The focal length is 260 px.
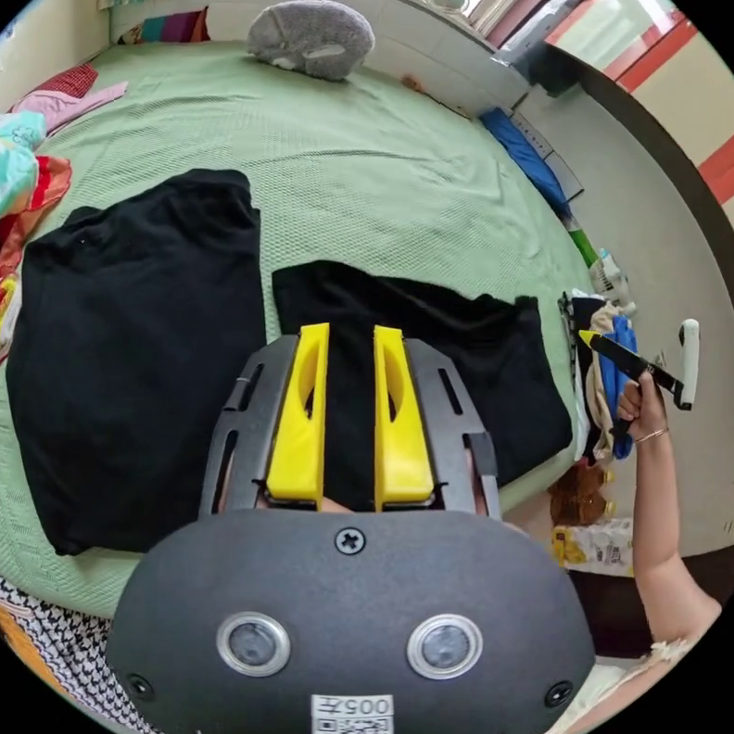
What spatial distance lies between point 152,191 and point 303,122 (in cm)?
46.6

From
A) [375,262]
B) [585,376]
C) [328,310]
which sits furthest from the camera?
[585,376]

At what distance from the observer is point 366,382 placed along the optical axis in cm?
36.2

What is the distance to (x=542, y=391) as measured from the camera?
1.684 ft

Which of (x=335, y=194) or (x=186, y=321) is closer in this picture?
(x=186, y=321)

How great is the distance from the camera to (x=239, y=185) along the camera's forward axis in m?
0.28

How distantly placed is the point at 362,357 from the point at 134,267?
1.073 ft

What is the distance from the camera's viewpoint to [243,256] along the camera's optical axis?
0.949 feet

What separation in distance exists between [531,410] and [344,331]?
438 mm

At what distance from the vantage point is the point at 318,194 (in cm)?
41.0

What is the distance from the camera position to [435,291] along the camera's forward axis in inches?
17.80

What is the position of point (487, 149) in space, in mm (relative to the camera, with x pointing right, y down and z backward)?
(647, -1105, -964)

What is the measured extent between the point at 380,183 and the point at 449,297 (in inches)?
12.23

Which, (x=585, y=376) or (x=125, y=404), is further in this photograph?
(x=585, y=376)

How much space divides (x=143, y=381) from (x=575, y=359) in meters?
0.93

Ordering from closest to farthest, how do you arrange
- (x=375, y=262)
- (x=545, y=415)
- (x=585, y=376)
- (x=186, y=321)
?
(x=186, y=321), (x=375, y=262), (x=545, y=415), (x=585, y=376)

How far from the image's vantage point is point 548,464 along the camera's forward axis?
509 millimetres

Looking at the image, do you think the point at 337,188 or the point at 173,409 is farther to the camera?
the point at 337,188

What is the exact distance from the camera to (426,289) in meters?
0.45

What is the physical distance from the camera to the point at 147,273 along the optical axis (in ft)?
0.75

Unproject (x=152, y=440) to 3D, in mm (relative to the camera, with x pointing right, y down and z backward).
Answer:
(-215, 81, -203)

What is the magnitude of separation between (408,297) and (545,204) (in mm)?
1337

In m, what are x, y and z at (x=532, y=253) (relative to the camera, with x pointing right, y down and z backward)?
(0.550, -0.358, -0.701)
